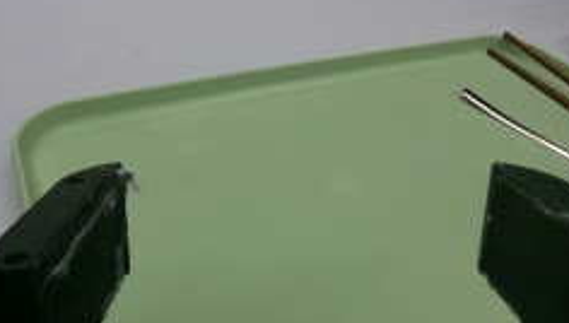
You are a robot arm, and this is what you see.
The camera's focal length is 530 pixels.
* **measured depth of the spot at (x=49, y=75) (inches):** 12.5
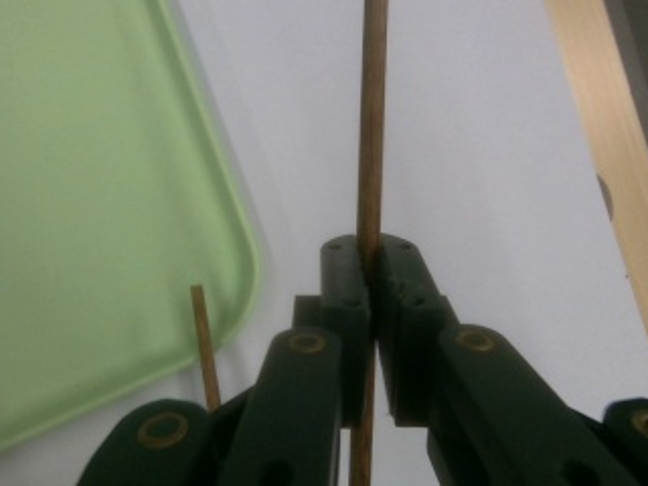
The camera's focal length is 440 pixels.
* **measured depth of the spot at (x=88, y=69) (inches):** 6.6
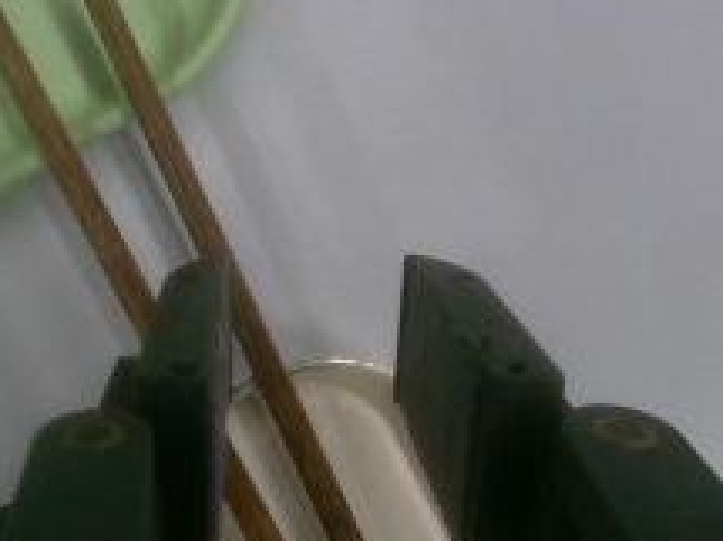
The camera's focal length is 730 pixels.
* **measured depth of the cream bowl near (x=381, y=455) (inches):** 6.0
